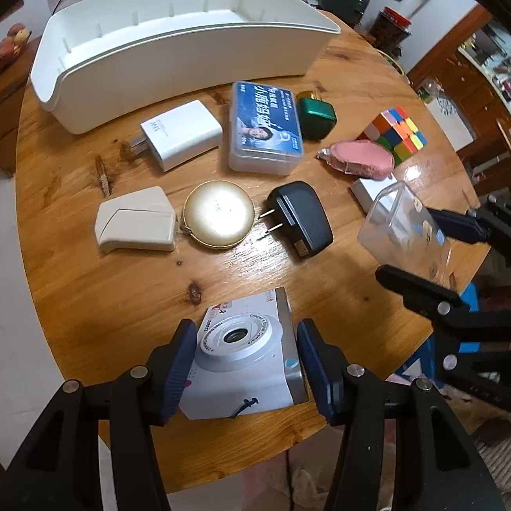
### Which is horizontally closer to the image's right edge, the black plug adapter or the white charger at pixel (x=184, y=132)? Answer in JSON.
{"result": "the black plug adapter"}

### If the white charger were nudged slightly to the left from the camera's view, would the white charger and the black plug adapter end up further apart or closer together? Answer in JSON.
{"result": "further apart"}

